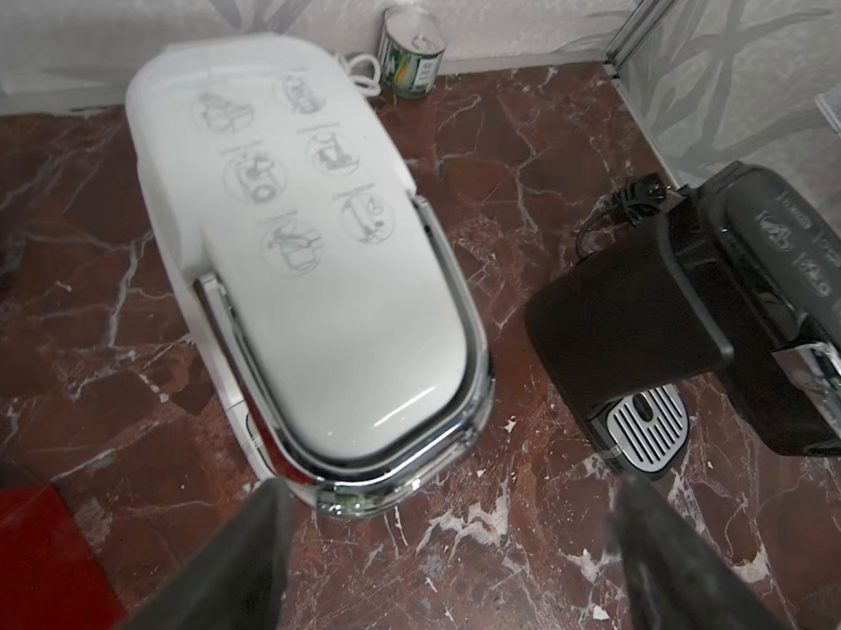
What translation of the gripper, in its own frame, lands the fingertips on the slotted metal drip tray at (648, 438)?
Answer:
8 inches to the right, then 10 inches down, then 10 inches forward
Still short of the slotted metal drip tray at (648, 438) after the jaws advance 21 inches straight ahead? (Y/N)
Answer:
N
